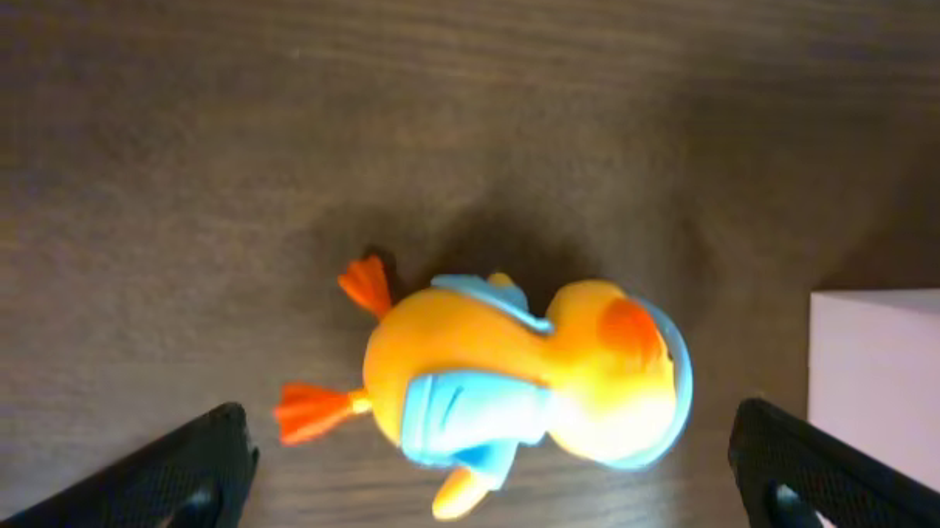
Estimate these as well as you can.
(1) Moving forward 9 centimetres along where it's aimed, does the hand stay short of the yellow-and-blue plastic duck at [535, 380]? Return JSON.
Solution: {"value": false}
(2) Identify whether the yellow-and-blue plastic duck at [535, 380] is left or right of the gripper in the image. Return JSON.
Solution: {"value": "right"}
